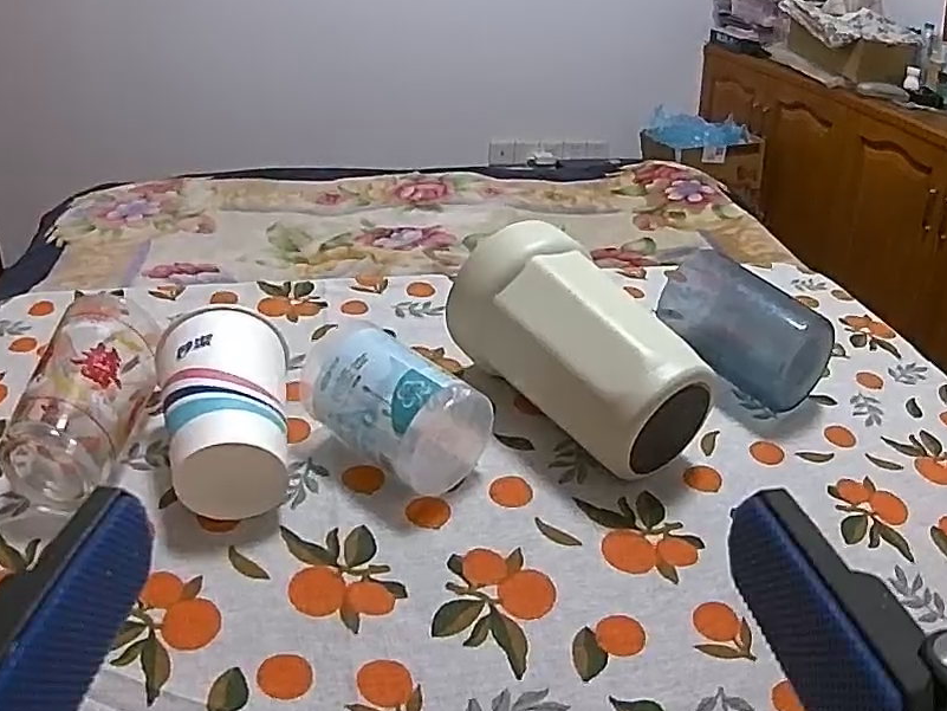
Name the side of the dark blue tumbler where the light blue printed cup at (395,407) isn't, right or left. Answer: right
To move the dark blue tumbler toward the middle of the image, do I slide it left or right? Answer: left
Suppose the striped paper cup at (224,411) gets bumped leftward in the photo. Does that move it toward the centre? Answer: no
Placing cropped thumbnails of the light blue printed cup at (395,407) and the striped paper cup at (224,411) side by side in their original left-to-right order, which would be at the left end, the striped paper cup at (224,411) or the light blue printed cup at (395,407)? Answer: the striped paper cup
